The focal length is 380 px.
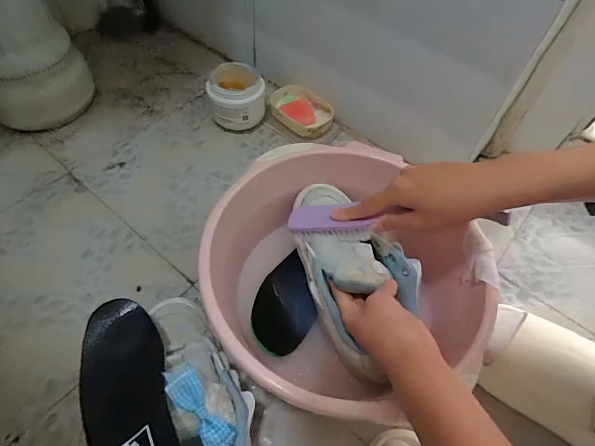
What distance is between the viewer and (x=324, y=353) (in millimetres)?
425

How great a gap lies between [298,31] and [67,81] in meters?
0.391

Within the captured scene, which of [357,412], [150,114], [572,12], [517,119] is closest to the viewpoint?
[357,412]

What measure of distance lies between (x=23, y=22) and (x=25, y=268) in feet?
1.167

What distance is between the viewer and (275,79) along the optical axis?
0.757m

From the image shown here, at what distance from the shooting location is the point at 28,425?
404 millimetres

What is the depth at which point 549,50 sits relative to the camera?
507mm

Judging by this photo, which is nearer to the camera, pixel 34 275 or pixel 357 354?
pixel 357 354

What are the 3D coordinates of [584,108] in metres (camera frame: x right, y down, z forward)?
(0.426, -0.169, 0.559)

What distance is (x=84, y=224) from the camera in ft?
1.815

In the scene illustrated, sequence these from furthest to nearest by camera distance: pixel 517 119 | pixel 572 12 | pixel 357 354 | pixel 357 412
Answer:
1. pixel 517 119
2. pixel 572 12
3. pixel 357 354
4. pixel 357 412

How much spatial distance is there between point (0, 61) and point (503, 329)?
80.1 cm

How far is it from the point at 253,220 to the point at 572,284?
1.510 ft

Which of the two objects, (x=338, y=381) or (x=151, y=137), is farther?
(x=151, y=137)

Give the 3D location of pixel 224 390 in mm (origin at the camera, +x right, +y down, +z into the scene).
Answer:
(-67, 154, 344)

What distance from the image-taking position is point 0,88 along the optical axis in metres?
0.596

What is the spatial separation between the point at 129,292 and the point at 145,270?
3.5 centimetres

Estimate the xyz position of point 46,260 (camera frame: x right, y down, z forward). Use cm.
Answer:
(-34.4, 5.1, 51.4)

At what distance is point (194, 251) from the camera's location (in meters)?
0.537

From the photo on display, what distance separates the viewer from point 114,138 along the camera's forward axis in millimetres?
656

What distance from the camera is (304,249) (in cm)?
42.9

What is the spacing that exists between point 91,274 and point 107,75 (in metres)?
0.451
